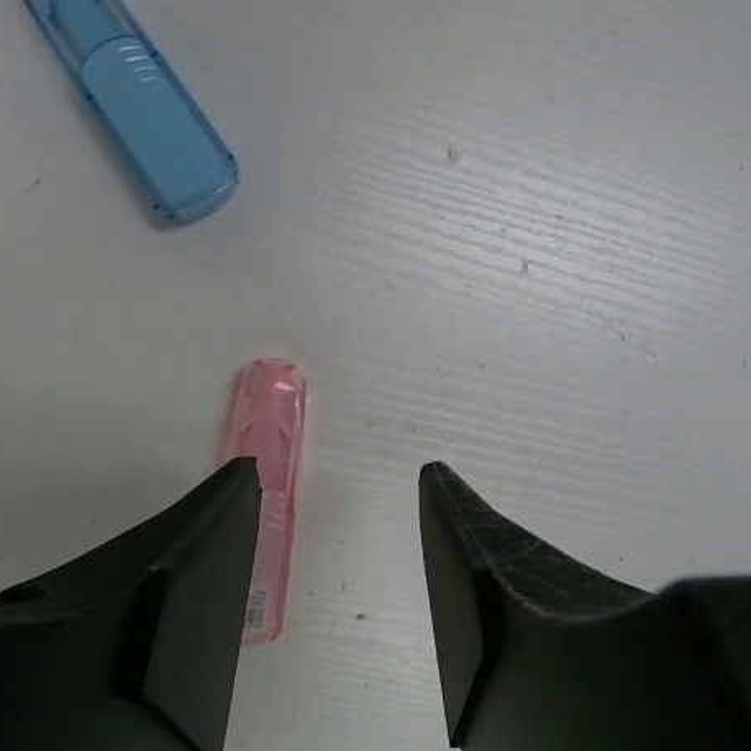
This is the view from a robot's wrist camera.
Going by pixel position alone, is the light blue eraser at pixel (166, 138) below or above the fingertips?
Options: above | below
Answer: above
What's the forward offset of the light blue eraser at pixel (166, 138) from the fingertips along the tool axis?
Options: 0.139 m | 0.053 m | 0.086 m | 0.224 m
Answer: 0.086 m
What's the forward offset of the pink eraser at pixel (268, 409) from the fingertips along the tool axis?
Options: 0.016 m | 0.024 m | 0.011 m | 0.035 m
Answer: 0.035 m
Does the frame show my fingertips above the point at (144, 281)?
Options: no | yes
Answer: no
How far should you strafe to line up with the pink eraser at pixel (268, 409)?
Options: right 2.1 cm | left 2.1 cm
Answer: left 2.1 cm
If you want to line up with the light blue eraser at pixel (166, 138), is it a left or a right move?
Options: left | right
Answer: left
